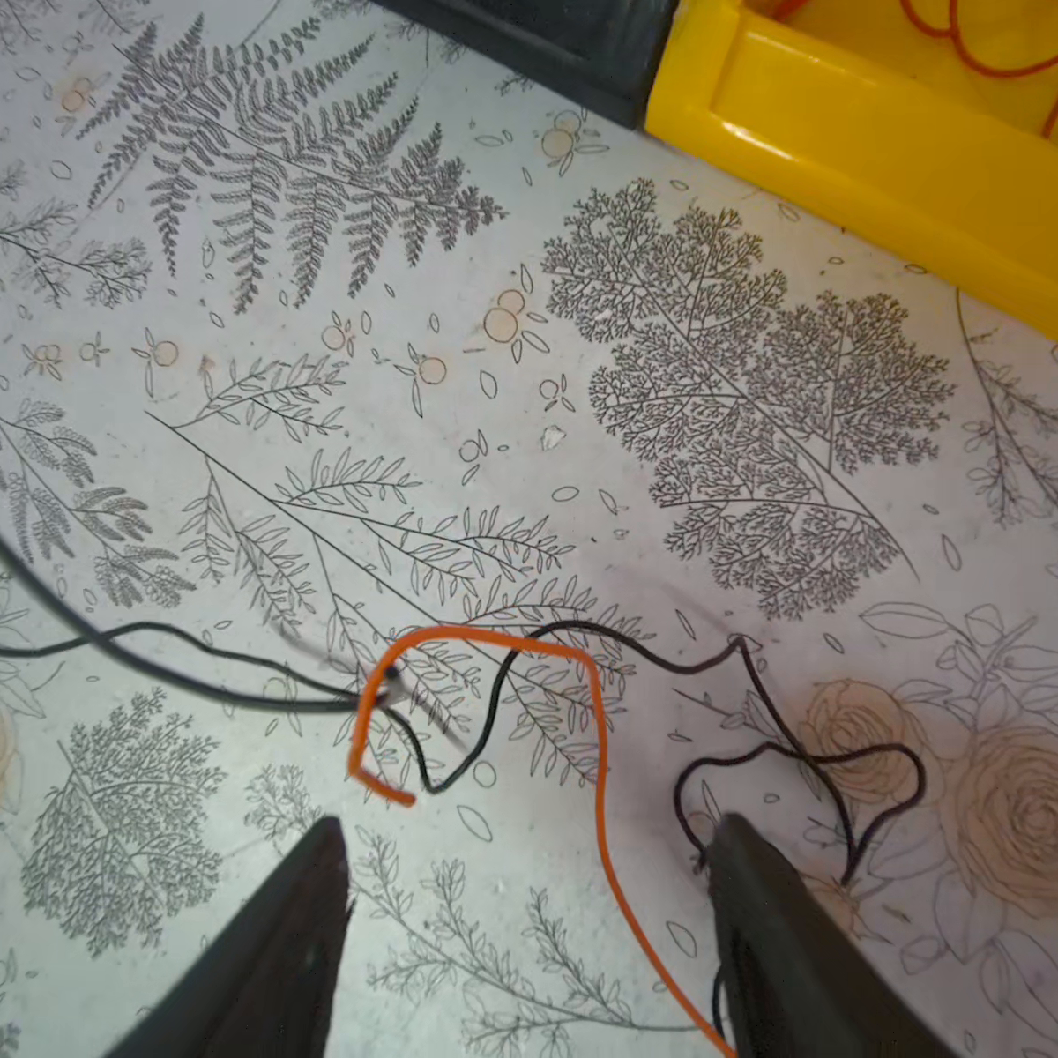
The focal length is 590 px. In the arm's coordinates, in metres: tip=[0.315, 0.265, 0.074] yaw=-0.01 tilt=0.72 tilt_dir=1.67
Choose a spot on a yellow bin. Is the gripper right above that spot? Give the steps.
Yellow bin: pixel (829, 104)
Going straight down, the gripper lands at: (545, 786)
Gap right in the picture ≈ 0.070 m
Gap up in the picture ≈ 0.142 m
Picture right, in the arm's axes = (cos(yaw), sin(yaw)) = (cos(-0.01), sin(-0.01)) = (1.000, -0.010)
Picture up, in the arm's axes = (-sin(yaw), cos(yaw)) = (0.010, 1.000)
Move = gap right × picture right + gap up × picture up = 0.070 × (1.000, -0.010) + 0.142 × (0.010, 1.000) = (0.071, 0.141) m
New position = tip + move = (0.315, 0.265) + (0.071, 0.141) = (0.386, 0.406) m
Distance to move = √(0.071² + 0.141²) = 0.158 m
Lined up (within 0.02 m)? 0.158 ≥ 0.02, so no
